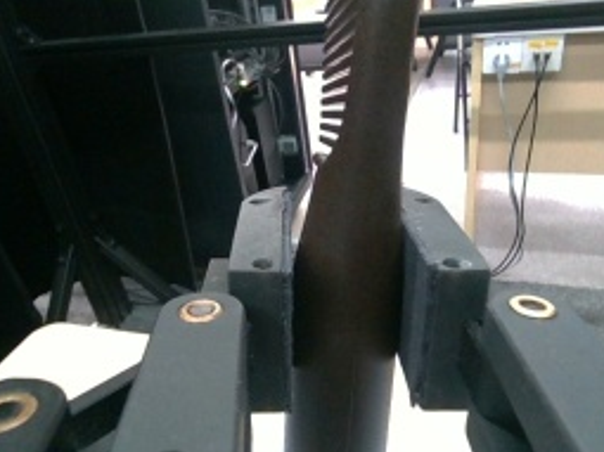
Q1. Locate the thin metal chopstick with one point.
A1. not found

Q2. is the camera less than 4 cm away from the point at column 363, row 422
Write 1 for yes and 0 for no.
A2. 0

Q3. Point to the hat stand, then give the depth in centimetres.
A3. not in the image

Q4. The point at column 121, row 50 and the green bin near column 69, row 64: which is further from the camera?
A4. not in view

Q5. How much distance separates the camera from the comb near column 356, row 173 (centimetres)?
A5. 9.0 cm

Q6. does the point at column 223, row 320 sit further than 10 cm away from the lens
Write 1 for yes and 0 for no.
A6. 0

